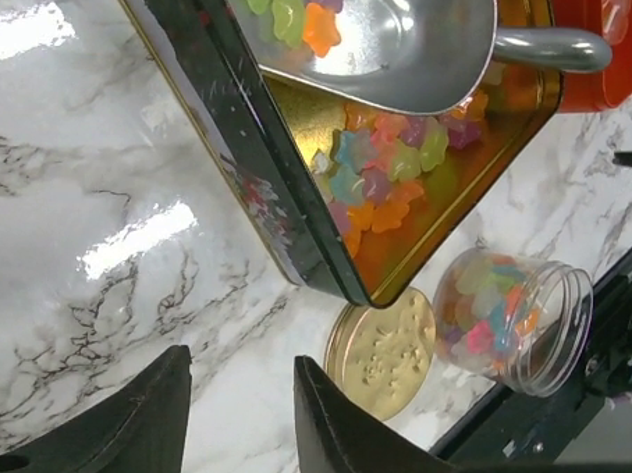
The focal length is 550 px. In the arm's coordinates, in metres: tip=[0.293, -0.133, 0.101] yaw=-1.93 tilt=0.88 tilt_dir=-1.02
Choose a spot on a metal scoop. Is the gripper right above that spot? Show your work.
Metal scoop: pixel (421, 35)
Where the gripper would land: (116, 308)
Offset right in the image ≈ 0.144 m
Offset up in the image ≈ 0.116 m
Image right, in the arm's axes = (cos(yaw), sin(yaw)) = (cos(-1.93), sin(-1.93)) = (-0.352, -0.936)
Image up, in the arm's axes = (-sin(yaw), cos(yaw)) = (0.936, -0.352)
Move = offset right × image right + offset up × image up = 0.144 × (-0.352, -0.936) + 0.116 × (0.936, -0.352) = (0.058, -0.176) m
New position = tip + move = (0.293, -0.133) + (0.058, -0.176) = (0.351, -0.309) m
Distance to move = √(0.058² + (-0.176)²) = 0.185 m
Lined up (within 0.02 m)? 0.185 ≥ 0.02, so no
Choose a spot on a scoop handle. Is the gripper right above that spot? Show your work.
Scoop handle: pixel (570, 49)
Where the gripper would land: (116, 308)
Offset right in the image ≈ 0.203 m
Offset up in the image ≈ 0.111 m
Image right, in the arm's axes = (cos(yaw), sin(yaw)) = (cos(-1.93), sin(-1.93)) = (-0.352, -0.936)
Image up, in the arm's axes = (-sin(yaw), cos(yaw)) = (0.936, -0.352)
Move = offset right × image right + offset up × image up = 0.203 × (-0.352, -0.936) + 0.111 × (0.936, -0.352) = (0.032, -0.229) m
New position = tip + move = (0.293, -0.133) + (0.032, -0.229) = (0.325, -0.362) m
Distance to move = √(0.032² + (-0.229)²) = 0.231 m
Lined up (within 0.02 m)? 0.231 ≥ 0.02, so no
